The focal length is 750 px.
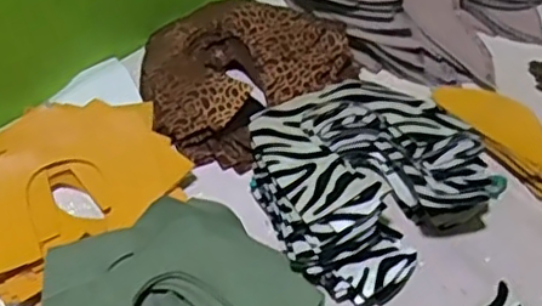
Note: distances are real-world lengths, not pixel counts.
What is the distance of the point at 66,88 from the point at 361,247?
317 mm

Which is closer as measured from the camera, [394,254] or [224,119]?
[394,254]

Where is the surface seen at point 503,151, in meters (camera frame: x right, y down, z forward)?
(0.194, -0.001, 0.631)

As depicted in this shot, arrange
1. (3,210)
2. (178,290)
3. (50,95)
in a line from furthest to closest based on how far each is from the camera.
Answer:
(50,95) > (3,210) > (178,290)

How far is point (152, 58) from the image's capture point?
0.701 metres

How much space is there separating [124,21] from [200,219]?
246 mm

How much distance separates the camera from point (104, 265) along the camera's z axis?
0.528 metres

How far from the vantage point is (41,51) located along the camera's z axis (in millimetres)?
658

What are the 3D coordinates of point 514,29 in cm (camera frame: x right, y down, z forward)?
(23.6, -11.9, 73.5)

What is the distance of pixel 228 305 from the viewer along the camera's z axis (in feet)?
1.722

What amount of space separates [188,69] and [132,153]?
0.094 m

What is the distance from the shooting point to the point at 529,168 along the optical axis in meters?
0.621

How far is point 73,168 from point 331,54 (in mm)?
256

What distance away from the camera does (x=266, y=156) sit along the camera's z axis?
23.56 inches

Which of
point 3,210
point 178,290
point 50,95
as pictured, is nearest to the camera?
point 178,290

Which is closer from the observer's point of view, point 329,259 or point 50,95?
point 329,259

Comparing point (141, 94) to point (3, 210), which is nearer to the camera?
point (3, 210)

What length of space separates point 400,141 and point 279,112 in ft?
0.339

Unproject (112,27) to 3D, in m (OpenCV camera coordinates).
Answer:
(-0.151, -0.119, 0.709)

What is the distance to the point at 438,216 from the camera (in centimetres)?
60.0

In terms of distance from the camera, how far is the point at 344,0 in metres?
0.701

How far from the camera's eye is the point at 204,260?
54.4cm

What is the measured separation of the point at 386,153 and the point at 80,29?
30.0 centimetres
